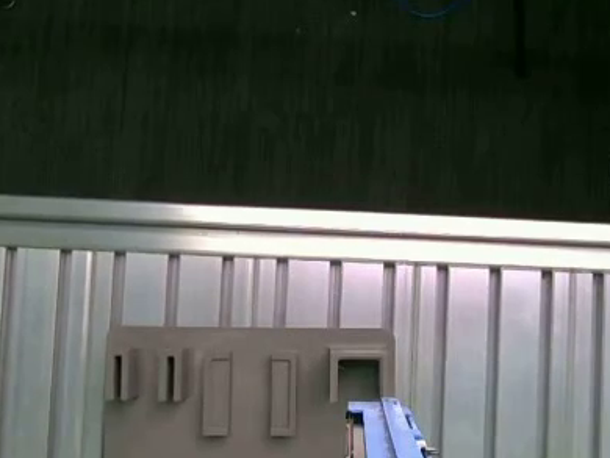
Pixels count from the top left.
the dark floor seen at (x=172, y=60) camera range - 1.34 m
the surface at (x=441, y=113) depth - 1.30 m
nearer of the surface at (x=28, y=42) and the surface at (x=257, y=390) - the surface at (x=257, y=390)
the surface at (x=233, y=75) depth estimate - 1.33 m
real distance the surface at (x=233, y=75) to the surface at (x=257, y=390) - 0.99 m
